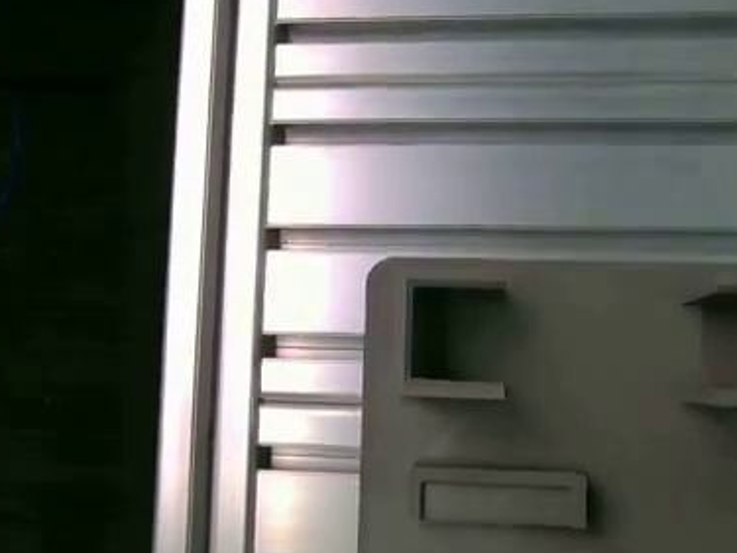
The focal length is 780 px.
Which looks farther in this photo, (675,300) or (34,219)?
(34,219)

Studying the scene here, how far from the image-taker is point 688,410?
265mm

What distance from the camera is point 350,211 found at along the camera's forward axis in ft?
0.925

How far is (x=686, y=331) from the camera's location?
0.266 metres

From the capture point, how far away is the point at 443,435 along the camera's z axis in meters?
0.268

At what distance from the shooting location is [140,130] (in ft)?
4.016

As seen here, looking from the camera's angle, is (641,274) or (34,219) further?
(34,219)

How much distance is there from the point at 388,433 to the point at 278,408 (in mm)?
40

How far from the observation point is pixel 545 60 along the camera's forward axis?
0.921ft

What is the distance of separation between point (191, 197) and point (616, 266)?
0.502 ft

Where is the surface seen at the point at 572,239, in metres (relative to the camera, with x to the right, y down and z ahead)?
(0.072, -0.013, 0.274)

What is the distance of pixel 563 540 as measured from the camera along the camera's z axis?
264mm

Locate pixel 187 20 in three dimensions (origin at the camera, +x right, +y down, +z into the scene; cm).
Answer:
(-6.9, -9.7, 29.8)

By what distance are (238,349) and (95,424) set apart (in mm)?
999

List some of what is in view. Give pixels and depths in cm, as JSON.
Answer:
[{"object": "grey fixture plate", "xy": [623, 430], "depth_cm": 26.5}]

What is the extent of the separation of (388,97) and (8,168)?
1112mm

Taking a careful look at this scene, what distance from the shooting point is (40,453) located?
118.8 centimetres
